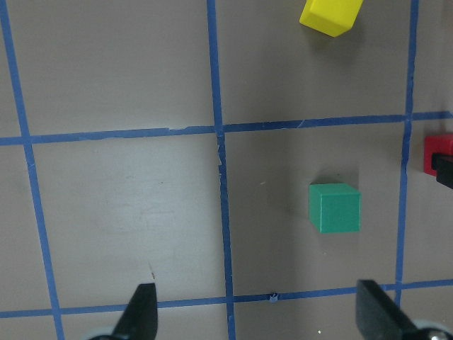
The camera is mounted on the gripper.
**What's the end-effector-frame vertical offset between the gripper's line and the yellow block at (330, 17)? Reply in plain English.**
In the gripper's frame, the yellow block at (330, 17)'s up/down displacement from the approach line is 198 millimeters up.

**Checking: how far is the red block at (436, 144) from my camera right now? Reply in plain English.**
The red block at (436, 144) appears at a camera distance of 410 millimeters.

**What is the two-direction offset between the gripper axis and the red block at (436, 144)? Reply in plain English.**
To center the red block at (436, 144) on the tool axis, the gripper moves 246 millimeters to the right and 62 millimeters up.

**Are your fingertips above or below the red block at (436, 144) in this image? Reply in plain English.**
The fingertips appear below the red block at (436, 144) in the image.

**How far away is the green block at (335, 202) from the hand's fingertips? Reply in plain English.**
The green block at (335, 202) sits 254 millimeters from the gripper's fingertips.

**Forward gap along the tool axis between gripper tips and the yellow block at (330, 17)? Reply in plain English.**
For the fingertips to be even with the yellow block at (330, 17), the arm must advance 211 millimeters.

